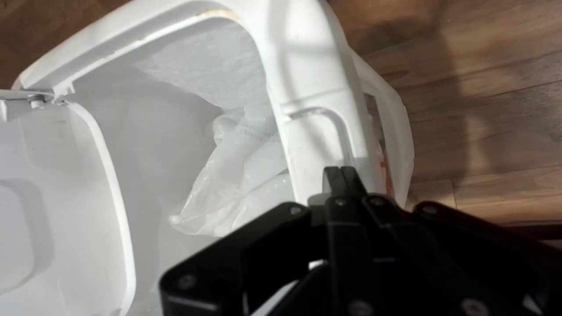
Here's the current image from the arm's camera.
depth from camera for the surface at (0, 221)

0.284 metres.

depth from camera for the surface at (166, 22)

0.229 metres.

depth from camera for the surface at (90, 15)

1.022 metres.

depth from camera for the surface at (513, 61)

0.568 metres.

depth from camera for the surface at (321, 204)

0.144 metres.

depth from camera for the surface at (399, 50)

0.640 metres.

For this image, determine the depth of the surface at (371, 141).

0.170 metres.

